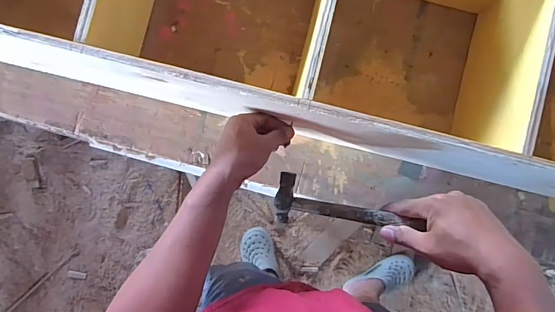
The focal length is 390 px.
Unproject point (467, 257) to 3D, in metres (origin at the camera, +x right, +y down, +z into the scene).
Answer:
(0.204, 0.110, 0.426)

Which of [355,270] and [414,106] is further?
[355,270]

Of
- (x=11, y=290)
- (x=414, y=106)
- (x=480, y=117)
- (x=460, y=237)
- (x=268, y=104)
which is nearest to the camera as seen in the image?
(x=460, y=237)

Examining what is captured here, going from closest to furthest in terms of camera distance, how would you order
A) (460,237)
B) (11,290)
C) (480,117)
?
(460,237)
(480,117)
(11,290)

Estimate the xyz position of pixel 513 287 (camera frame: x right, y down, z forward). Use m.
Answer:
(0.236, 0.133, 0.397)

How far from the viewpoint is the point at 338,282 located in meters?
1.503

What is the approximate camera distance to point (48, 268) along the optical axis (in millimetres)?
1421

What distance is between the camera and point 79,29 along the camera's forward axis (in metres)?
0.484

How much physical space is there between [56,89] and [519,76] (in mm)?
732

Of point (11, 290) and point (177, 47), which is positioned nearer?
point (177, 47)

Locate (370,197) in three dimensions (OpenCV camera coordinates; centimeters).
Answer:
(16.5, 7.6, 70.3)

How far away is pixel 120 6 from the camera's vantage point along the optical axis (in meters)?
0.566

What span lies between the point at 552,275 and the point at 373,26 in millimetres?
1392

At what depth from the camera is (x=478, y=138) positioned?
0.605m

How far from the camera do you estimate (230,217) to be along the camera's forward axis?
4.869 ft

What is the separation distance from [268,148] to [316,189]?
179 millimetres

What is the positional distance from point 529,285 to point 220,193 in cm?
34.6

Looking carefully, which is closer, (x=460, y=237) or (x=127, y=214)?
(x=460, y=237)

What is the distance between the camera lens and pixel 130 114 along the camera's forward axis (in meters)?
0.681

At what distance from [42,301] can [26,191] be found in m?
0.425

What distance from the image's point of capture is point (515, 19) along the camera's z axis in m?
0.624

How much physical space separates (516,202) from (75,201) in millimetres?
1397

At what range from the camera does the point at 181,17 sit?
699mm
